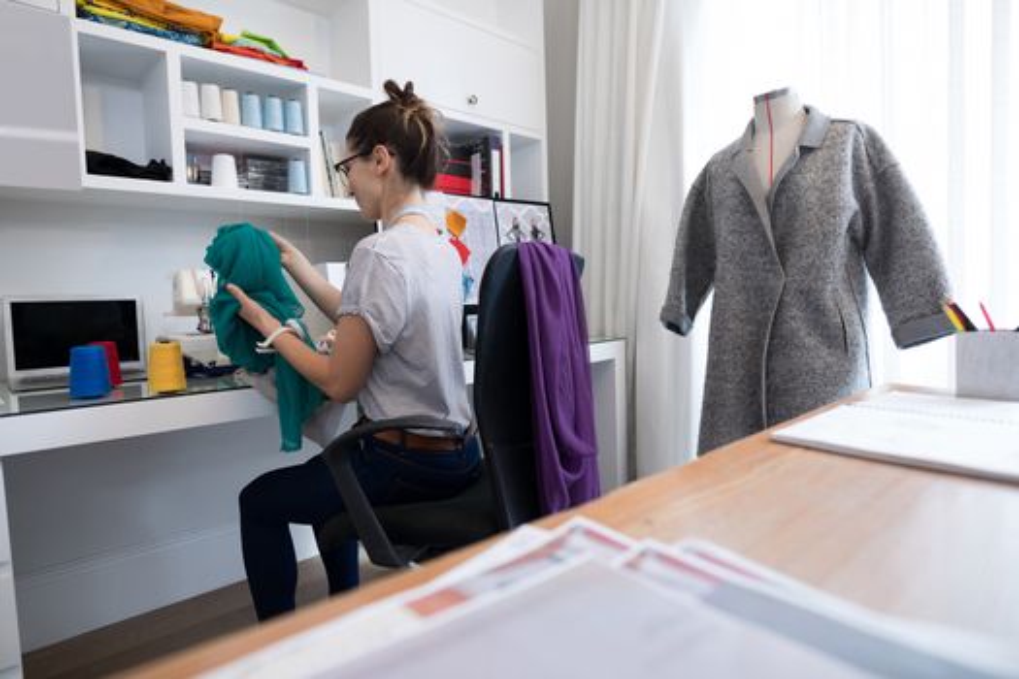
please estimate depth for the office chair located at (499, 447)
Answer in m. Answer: 1.623 metres.
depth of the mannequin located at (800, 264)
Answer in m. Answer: 1.848 metres.
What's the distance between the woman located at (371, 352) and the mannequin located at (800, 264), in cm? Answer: 106.2 centimetres.
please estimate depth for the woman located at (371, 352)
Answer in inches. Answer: 67.5 inches.
